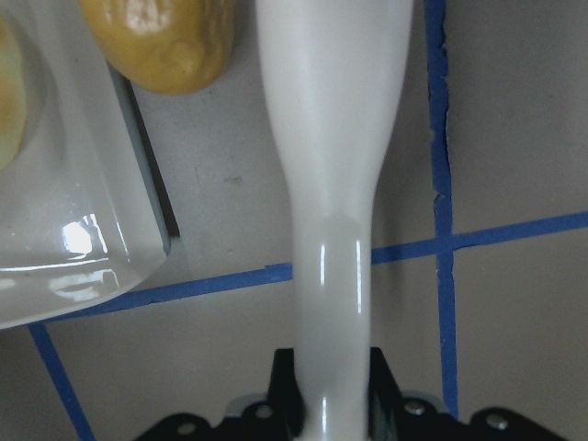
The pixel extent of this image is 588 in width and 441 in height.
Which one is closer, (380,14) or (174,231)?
(380,14)

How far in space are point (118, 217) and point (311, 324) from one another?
0.14m

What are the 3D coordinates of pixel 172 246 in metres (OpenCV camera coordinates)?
(-0.070, 0.016, 0.233)

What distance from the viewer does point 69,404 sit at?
266 mm

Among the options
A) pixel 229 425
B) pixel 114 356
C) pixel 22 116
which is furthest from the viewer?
pixel 114 356

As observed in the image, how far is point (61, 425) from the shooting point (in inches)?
10.73

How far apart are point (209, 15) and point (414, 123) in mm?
111

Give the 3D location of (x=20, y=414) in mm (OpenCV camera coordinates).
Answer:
(-178, 126, 268)

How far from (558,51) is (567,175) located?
0.07m

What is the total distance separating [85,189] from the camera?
8.54 inches

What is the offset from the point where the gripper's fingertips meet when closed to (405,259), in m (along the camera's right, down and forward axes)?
(0.050, -0.036, 0.083)

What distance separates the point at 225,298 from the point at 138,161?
0.09 metres

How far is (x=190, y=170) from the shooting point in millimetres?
217

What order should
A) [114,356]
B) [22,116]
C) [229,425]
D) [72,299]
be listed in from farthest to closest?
1. [114,356]
2. [72,299]
3. [22,116]
4. [229,425]

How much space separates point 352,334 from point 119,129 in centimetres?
15.2

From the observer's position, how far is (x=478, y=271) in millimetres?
248

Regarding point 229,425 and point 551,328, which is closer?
point 229,425

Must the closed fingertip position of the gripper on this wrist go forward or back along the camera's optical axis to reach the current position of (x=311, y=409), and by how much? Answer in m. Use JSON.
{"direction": "back", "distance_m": 0.029}

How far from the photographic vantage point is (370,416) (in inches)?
5.57

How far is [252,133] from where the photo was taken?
21.2 centimetres

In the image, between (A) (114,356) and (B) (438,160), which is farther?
(A) (114,356)

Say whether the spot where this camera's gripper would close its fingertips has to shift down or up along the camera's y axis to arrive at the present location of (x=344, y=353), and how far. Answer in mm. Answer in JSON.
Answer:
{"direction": "up", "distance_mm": 19}

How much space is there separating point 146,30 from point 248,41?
0.06m

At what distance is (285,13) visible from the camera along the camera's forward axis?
115mm

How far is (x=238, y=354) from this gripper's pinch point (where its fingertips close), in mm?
115

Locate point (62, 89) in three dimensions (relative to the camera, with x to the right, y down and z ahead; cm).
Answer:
(-11.2, -6.0, 20.0)

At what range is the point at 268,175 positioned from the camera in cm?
22.1
